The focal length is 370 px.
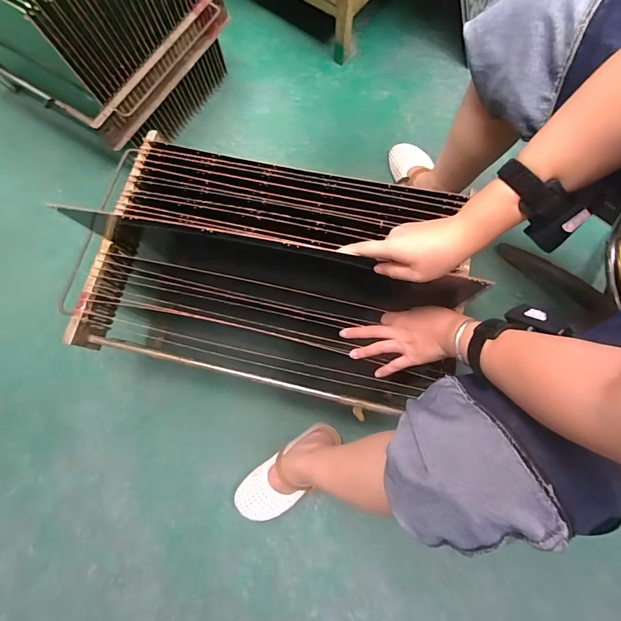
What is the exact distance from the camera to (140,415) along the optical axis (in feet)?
2.554

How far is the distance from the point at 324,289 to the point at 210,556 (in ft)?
1.831

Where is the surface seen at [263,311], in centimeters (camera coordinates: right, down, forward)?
(-7.4, -0.3, 57.8)

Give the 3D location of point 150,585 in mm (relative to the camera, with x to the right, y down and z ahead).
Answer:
(-299, 508, 728)

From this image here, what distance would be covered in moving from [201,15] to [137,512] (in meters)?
0.995

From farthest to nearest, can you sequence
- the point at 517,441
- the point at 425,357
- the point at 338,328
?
1. the point at 338,328
2. the point at 425,357
3. the point at 517,441

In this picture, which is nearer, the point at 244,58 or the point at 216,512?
the point at 216,512

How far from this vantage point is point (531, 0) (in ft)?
1.343

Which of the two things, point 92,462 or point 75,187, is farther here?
point 75,187

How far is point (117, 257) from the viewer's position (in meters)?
0.588

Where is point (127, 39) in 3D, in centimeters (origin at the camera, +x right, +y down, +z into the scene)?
(-33.0, -49.2, 62.7)

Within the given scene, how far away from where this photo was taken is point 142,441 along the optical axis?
0.772 meters

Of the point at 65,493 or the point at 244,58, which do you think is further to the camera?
the point at 244,58

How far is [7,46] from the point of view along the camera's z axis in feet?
2.433

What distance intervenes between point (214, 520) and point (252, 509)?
0.300 feet

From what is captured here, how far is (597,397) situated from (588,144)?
0.199 m

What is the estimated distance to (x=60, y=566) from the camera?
0.728 m

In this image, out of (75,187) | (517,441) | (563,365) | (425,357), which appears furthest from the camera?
(75,187)

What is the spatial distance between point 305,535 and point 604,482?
56.9 cm

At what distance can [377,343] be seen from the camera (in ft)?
1.741

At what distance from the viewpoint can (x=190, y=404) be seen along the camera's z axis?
2.603 feet

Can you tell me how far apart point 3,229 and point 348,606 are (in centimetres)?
106.0

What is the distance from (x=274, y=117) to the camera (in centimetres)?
88.0
